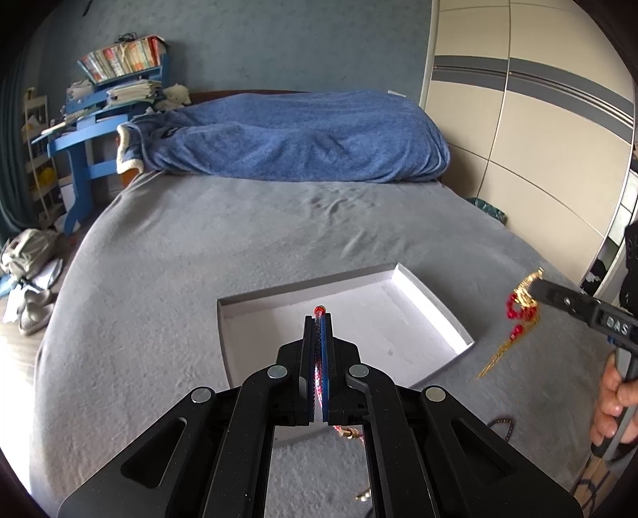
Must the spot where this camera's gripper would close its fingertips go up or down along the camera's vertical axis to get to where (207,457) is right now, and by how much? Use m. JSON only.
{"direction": "down", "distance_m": 0.017}

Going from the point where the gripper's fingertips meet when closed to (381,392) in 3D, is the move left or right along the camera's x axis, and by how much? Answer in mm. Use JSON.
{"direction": "right", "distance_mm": 19}

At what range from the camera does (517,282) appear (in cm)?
45.5

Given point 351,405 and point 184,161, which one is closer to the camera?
point 351,405

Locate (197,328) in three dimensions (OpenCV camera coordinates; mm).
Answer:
(-162, 86, 292)

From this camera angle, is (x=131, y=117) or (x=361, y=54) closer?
(x=131, y=117)

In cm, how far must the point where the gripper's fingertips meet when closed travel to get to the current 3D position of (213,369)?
19.2

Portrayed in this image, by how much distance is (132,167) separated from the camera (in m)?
0.632

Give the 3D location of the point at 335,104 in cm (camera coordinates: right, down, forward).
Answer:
(8.0, -75.6, 98.9)

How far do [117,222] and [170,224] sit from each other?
14.1 centimetres

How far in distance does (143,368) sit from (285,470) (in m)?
0.201

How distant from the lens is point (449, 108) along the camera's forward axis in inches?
54.32

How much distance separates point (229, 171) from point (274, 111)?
0.380m

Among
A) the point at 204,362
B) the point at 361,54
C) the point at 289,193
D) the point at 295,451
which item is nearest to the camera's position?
the point at 295,451

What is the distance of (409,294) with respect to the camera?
0.381m

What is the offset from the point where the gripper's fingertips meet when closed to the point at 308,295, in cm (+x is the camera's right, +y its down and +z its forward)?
(-1.6, 1.1, 22.1)

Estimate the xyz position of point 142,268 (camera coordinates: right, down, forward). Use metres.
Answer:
(-0.317, 0.010, 0.359)

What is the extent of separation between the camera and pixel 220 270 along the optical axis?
0.393 m

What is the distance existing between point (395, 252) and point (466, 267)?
177mm

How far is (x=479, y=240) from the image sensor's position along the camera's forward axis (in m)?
0.612

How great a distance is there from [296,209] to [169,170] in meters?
0.538

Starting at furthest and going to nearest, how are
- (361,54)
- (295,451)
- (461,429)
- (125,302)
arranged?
(361,54) > (125,302) > (295,451) > (461,429)

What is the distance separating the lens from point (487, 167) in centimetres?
120.6

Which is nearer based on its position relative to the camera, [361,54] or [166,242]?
[166,242]

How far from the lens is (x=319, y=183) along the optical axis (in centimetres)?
85.1

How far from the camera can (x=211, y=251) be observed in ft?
1.421

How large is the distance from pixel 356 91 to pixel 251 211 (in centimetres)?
98.5
